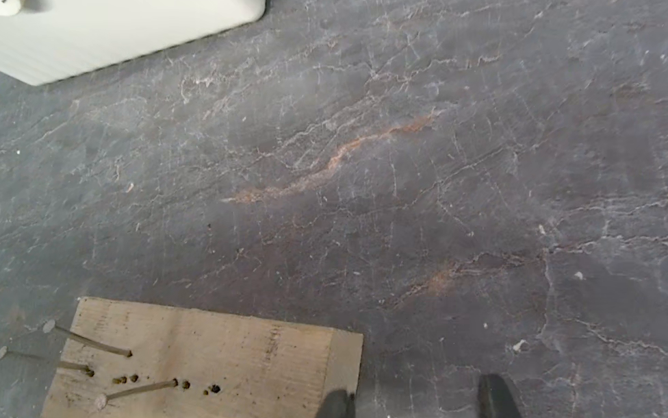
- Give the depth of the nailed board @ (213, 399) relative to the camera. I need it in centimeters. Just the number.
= 27.9
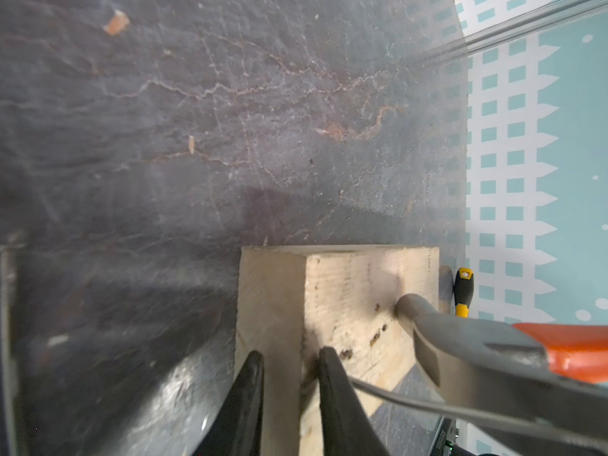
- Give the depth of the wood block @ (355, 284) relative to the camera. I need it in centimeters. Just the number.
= 11.8
